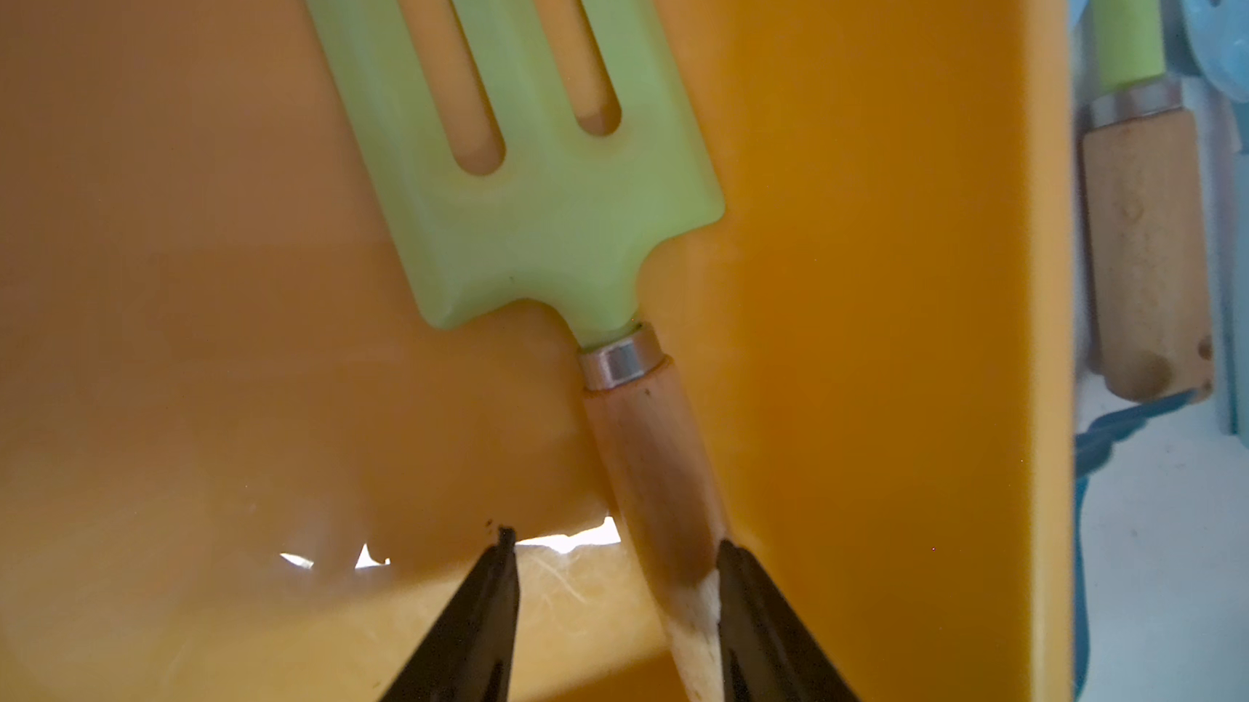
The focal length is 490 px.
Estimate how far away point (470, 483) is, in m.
0.11
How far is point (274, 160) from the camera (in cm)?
9.7
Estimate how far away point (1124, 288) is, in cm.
15.1
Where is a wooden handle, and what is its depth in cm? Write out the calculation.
Pixel: (1141, 154)
Opposite edges: (1137, 118), (1159, 397)
Span in pixels = √((1159 - 1137)² + (397 - 118)²) = 280 px
Real span ≈ 7.9 cm
Distance = focal length × real span / span in pixels = 490 × 7.9 / 280 = 13.8 cm
